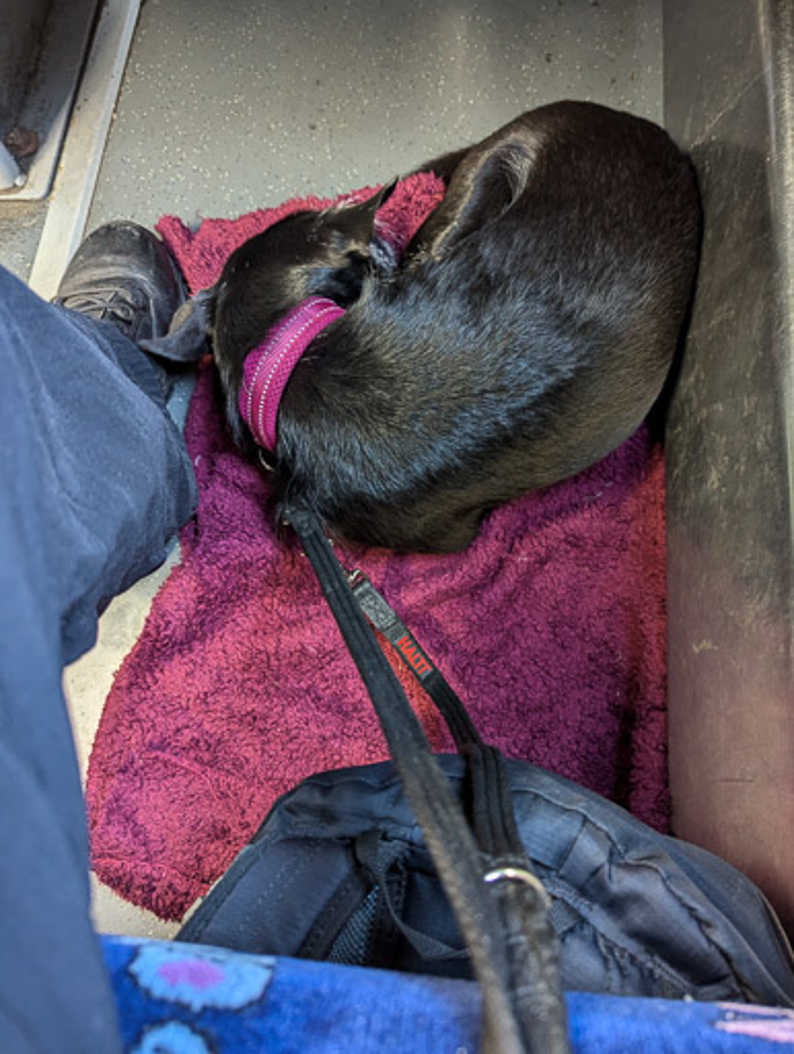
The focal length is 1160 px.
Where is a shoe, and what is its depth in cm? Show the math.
Location: (126, 285)
Endpoints: (89, 235), (171, 385)
Apparent size = sqrt((171 - 89)^2 + (385 - 235)^2) = 171 px
Actual size ≈ 17.9 cm
Depth = focal length * actual size / apparent size = 1160 * 17.9 / 171 = 121.4 cm
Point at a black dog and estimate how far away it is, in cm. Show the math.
Location: (467, 326)
Endpoints: (254, 453), (694, 190)
Apparent size = sqrt((694 - 254)^2 + (453 - 190)^2) = 513 px
Actual size ≈ 46.1 cm
Depth = focal length * actual size / apparent size = 1160 * 46.1 / 513 = 104.2 cm
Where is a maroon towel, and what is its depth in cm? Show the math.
Location: (293, 665)
Endpoints: (101, 727), (663, 554)
Apparent size = sqrt((663 - 101)^2 + (727 - 554)^2) = 588 px
Actual size ≈ 57.5 cm
Depth = focal length * actual size / apparent size = 1160 * 57.5 / 588 = 113.4 cm
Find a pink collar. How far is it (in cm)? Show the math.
Location: (280, 365)
Endpoints: (247, 425), (315, 297)
Apparent size = sqrt((315 - 247)^2 + (425 - 297)^2) = 145 px
Actual size ≈ 13.2 cm
Depth = focal length * actual size / apparent size = 1160 * 13.2 / 145 = 105.6 cm
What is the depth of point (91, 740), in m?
1.132
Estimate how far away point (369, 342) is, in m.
1.038
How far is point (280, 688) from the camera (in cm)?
112.9
